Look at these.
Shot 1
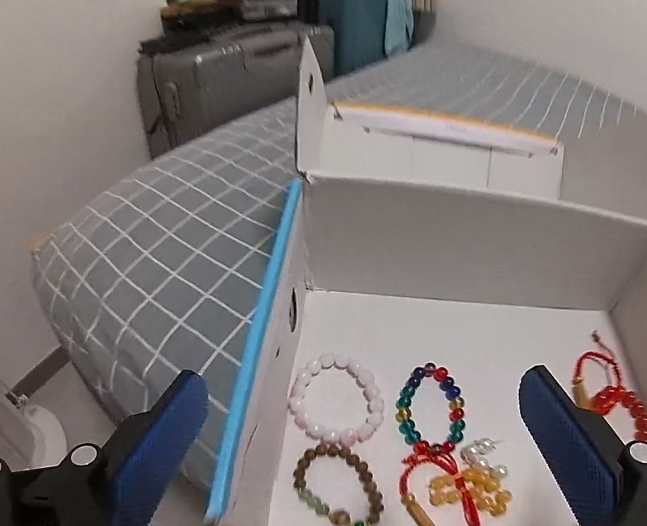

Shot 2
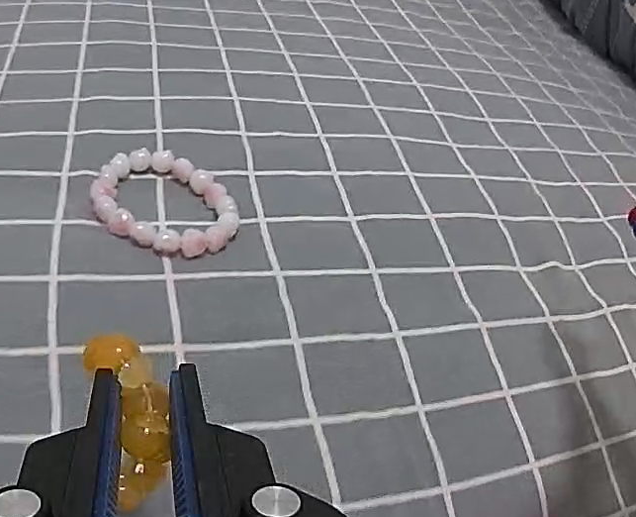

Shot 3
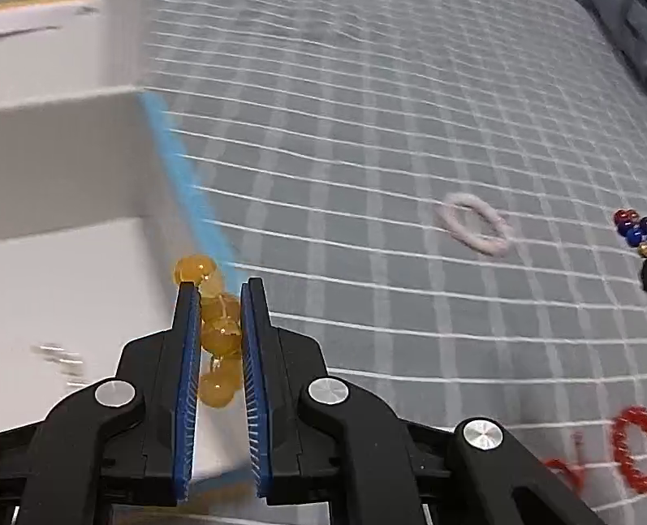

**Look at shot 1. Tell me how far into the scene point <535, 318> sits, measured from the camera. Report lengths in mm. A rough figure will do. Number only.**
330

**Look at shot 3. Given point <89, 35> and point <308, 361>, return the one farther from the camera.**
point <89, 35>

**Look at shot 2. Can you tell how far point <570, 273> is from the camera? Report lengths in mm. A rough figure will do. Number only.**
346

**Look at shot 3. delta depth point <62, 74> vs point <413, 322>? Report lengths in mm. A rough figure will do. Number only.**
69

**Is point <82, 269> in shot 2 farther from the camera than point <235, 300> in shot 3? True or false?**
true

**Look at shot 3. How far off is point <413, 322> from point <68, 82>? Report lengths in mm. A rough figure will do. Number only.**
407

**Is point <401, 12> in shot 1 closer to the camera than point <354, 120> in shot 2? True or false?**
false

